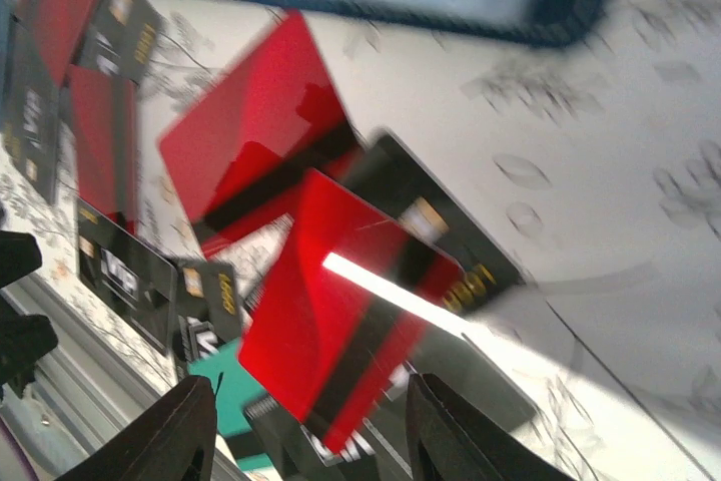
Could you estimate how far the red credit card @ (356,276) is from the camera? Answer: ~13.2 centimetres
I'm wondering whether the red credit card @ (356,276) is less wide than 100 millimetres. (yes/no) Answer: yes
